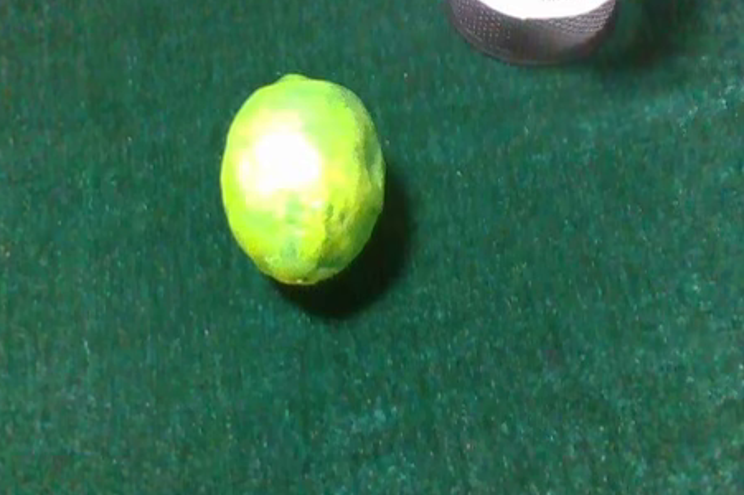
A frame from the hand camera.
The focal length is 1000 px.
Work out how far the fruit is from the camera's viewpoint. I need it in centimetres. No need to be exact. 36
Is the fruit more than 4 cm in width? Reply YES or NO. YES
